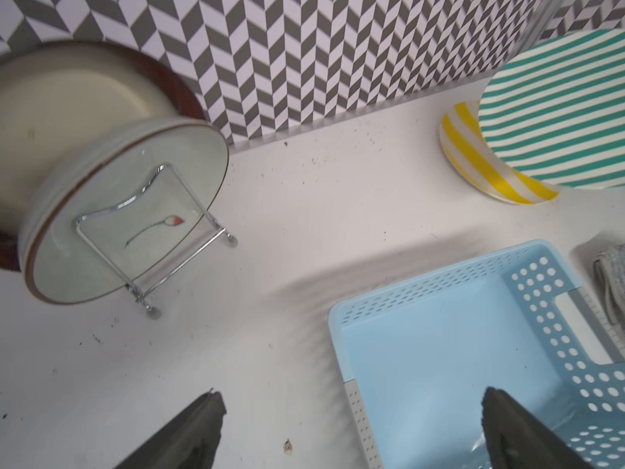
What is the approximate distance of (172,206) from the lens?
0.281 meters

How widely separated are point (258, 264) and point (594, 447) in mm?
419

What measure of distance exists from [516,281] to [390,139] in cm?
30.8

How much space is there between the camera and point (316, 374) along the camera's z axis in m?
0.300

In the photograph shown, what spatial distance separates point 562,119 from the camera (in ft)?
1.121

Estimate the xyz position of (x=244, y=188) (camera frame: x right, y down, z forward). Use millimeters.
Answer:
(-104, -65, 419)

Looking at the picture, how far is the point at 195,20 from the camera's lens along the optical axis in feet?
1.035

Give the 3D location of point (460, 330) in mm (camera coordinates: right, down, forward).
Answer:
(197, 120, 334)

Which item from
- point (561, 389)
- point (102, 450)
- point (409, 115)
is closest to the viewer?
point (102, 450)

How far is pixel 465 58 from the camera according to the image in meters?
0.571

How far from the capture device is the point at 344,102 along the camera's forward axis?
50.8cm

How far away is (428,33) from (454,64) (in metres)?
0.132

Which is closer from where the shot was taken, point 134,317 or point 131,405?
point 131,405

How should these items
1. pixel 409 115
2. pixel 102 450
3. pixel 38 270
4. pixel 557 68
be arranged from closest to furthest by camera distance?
pixel 38 270 < pixel 102 450 < pixel 557 68 < pixel 409 115

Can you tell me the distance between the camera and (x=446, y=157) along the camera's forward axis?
19.42 inches

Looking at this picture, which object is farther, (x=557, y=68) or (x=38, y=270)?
(x=557, y=68)

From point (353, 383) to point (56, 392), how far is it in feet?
1.000

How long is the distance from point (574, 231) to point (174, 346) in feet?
2.095

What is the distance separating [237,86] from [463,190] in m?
0.399

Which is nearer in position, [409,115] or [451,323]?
[451,323]

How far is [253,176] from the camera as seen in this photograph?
43.2 cm

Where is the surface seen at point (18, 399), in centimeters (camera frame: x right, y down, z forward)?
(-29.3, 15.4, 27.4)

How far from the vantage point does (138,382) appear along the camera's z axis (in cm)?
28.6
